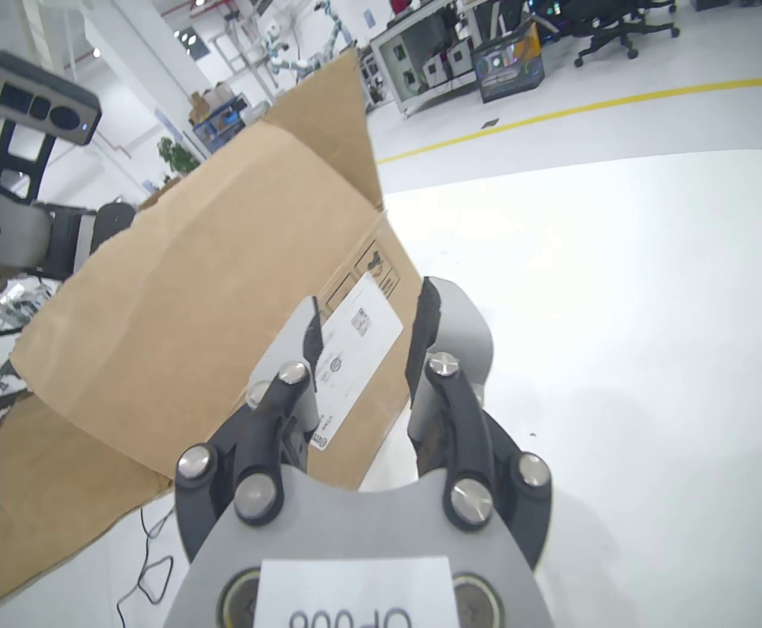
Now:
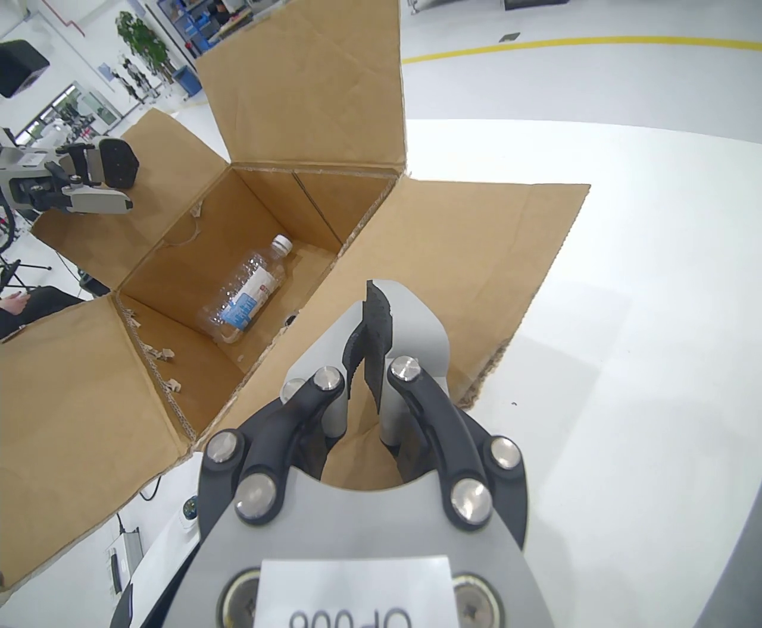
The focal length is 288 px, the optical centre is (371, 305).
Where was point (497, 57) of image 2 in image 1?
[483, 140]
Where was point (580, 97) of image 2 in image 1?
[562, 160]
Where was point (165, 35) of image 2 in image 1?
[200, 155]
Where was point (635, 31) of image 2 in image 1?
[603, 97]
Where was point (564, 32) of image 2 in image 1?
[538, 110]
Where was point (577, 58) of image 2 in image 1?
[554, 129]
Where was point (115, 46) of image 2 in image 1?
[157, 165]
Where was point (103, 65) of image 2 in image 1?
[147, 181]
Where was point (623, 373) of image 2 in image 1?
[648, 386]
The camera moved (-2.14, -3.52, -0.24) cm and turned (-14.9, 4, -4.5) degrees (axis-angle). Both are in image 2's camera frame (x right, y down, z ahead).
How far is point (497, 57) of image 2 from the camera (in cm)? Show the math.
Same point in image 1: (483, 140)
Lens distortion: too large to triangulate
Depth: about 168.8 cm
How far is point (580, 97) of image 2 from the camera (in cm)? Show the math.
Same point in image 1: (562, 160)
Lens distortion: too large to triangulate
Depth: about 124.8 cm
